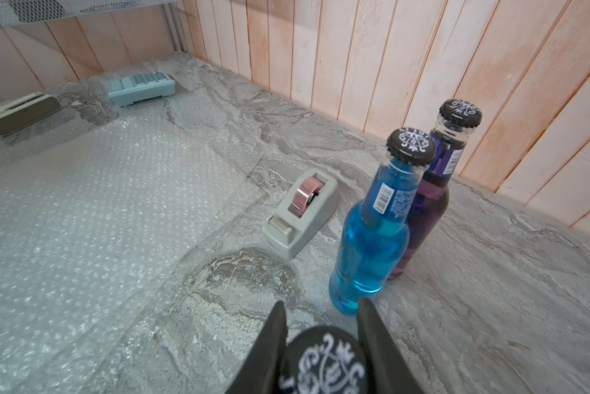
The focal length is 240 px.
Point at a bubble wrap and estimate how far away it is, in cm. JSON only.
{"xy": [106, 205], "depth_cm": 34.9}
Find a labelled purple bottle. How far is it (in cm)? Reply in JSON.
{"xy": [459, 116], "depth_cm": 16.8}
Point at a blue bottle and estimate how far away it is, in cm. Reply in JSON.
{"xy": [373, 244], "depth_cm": 18.7}
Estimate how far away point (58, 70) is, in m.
0.55
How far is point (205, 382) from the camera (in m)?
0.23
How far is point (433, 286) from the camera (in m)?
0.30
